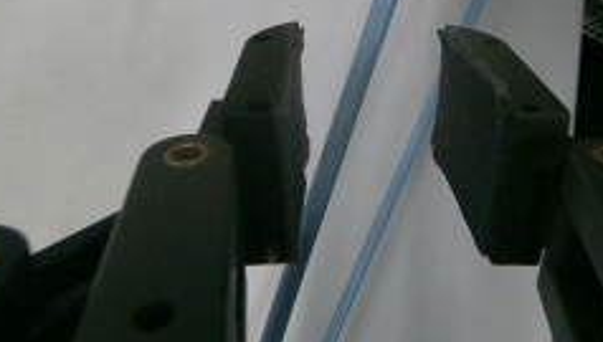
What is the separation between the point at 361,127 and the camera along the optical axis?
0.707 feet

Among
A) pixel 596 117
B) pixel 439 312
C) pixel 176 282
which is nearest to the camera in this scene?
pixel 176 282

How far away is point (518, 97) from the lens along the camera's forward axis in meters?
0.087

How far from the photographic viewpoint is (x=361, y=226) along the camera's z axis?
0.208 m

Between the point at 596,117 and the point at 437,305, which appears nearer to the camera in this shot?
the point at 437,305

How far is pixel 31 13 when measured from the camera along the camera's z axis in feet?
0.680

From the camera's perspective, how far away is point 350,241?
8.12 inches

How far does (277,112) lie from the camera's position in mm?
84

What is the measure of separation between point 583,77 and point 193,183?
0.236m

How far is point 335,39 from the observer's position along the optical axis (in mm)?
221

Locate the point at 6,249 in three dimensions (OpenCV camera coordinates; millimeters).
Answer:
(-32, 8, 63)

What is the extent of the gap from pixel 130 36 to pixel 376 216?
0.116 metres

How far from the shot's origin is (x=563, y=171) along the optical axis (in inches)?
3.28

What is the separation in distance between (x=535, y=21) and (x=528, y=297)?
0.393 feet

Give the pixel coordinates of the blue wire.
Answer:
[378,11]

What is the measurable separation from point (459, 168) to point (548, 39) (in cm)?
16.1

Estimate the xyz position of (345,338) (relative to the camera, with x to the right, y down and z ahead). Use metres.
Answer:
(0.016, 0.059, 0.199)

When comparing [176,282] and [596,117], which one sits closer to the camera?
[176,282]
